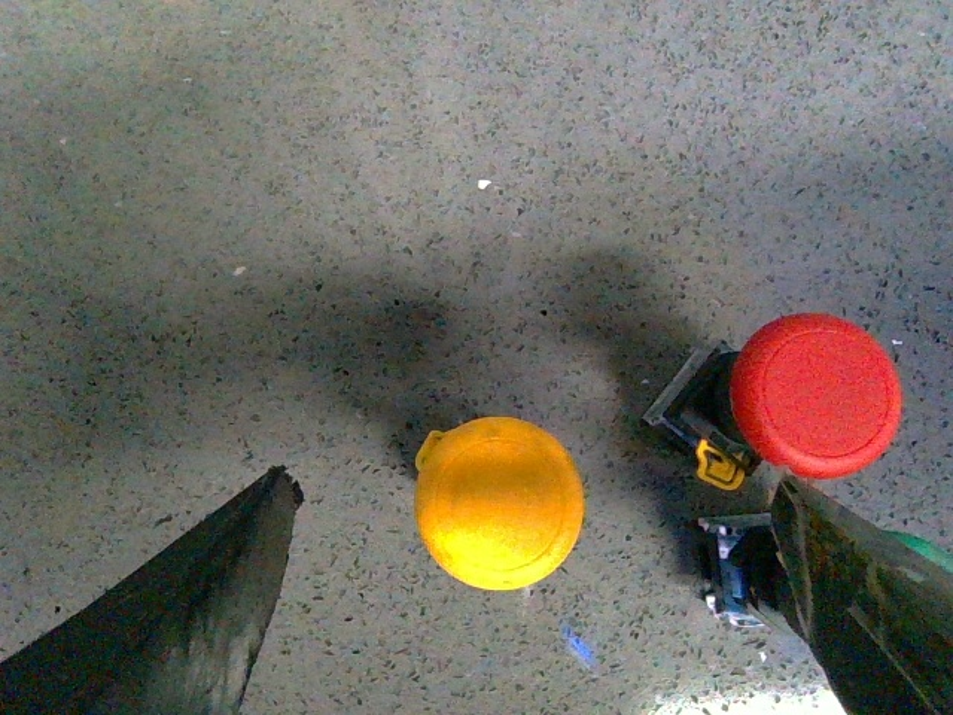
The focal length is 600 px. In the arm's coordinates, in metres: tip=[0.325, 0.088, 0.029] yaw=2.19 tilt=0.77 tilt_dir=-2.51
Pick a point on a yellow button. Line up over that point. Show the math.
Yellow button: pixel (501, 502)
Going straight down, the gripper lands at: (514, 496)
Offset right in the image ≈ -0.003 m
Offset up in the image ≈ -0.001 m
Image right, in the arm's axes = (cos(yaw), sin(yaw)) = (cos(2.19), sin(2.19)) = (-0.580, 0.814)
Image up, in the arm's axes = (-sin(yaw), cos(yaw)) = (-0.814, -0.580)
Move = offset right × image right + offset up × image up = -0.003 × (-0.580, 0.814) + (-0.001) × (-0.814, -0.580) = (0.003, -0.002) m
Goal = tip + move = (0.325, 0.088) + (0.003, -0.002) = (0.328, 0.086) m
Length of the move = √(0.003² + (-0.002)²) = 0.004 m
Lined up to begin with (within 0.02 m)? 0.004 < 0.02, so yes
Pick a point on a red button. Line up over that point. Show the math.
Red button: pixel (815, 386)
Going straight down, the gripper lands at: (514, 496)
Offset right in the image ≈ 0.069 m
Offset up in the image ≈ 0.026 m
Image right, in the arm's axes = (cos(yaw), sin(yaw)) = (cos(2.19), sin(2.19)) = (-0.580, 0.814)
Image up, in the arm's axes = (-sin(yaw), cos(yaw)) = (-0.814, -0.580)
Move = offset right × image right + offset up × image up = 0.069 × (-0.580, 0.814) + 0.026 × (-0.814, -0.580) = (-0.061, 0.041) m
Goal = tip + move = (0.325, 0.088) + (-0.061, 0.041) = (0.264, 0.129) m
Length of the move = √((-0.061)² + 0.041²) = 0.073 m
Lined up to begin with (within 0.02 m)? 0.073 ≥ 0.02, so no
